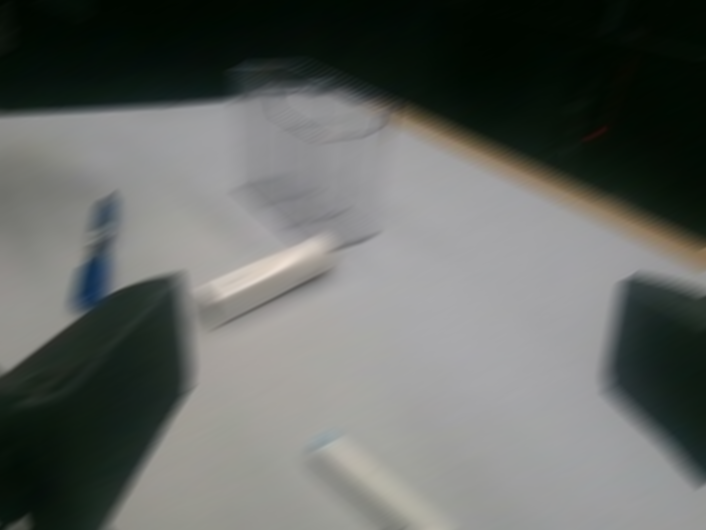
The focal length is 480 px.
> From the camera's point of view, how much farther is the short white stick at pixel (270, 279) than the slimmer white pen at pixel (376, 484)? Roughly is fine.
approximately 9 centimeters
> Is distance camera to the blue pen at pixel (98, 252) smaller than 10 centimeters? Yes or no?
no
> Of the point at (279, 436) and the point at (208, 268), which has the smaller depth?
the point at (279, 436)
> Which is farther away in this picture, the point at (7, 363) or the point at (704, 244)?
the point at (704, 244)
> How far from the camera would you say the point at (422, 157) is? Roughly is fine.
approximately 53 centimeters
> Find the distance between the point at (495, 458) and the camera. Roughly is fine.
approximately 22 centimeters
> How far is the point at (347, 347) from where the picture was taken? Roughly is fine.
approximately 27 centimeters
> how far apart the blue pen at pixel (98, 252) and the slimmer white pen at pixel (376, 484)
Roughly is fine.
approximately 22 centimeters
